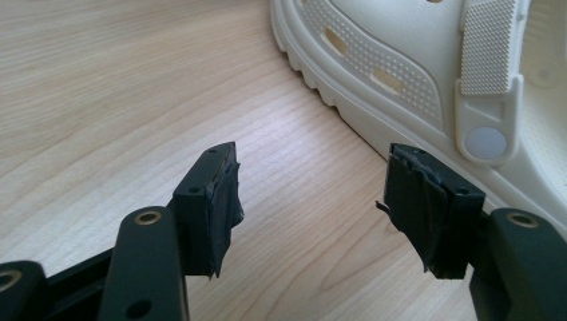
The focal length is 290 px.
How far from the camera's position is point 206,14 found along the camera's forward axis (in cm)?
19.1

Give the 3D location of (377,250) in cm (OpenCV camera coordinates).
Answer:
(5.1, 4.9, 15.6)

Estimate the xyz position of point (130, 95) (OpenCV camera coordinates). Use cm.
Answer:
(-8.4, -3.5, 15.7)

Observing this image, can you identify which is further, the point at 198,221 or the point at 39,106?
the point at 39,106

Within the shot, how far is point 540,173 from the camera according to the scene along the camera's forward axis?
128 millimetres

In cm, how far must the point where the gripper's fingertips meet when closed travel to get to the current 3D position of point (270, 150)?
5.6

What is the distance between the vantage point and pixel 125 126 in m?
0.150

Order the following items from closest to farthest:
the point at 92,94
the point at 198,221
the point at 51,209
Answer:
the point at 198,221
the point at 51,209
the point at 92,94

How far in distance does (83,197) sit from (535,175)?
0.672ft

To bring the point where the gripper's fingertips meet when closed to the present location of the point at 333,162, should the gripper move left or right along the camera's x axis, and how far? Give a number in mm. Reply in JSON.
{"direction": "right", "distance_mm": 19}

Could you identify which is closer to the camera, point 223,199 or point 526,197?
point 223,199

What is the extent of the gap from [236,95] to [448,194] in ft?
0.427

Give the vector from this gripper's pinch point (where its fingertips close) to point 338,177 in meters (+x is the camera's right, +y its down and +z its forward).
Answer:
(0.022, 0.008, 0.056)

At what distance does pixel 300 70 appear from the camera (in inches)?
7.51

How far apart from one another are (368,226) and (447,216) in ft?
0.294

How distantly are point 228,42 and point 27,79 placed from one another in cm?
10.9

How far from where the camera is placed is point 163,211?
2.78 inches

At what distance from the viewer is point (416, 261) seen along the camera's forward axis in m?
0.159

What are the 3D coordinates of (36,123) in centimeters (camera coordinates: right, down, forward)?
(-12.1, -1.8, 14.1)

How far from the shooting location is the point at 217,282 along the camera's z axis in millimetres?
132

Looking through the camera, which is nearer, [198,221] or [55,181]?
[198,221]

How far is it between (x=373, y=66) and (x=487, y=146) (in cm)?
6.6

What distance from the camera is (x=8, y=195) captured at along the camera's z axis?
127 mm

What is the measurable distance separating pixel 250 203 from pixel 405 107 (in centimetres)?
9.5

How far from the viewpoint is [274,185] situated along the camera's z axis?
0.157 m

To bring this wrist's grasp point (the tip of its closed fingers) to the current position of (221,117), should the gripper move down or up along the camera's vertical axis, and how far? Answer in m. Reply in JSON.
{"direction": "up", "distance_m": 0.027}

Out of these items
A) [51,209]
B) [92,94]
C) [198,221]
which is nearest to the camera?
[198,221]
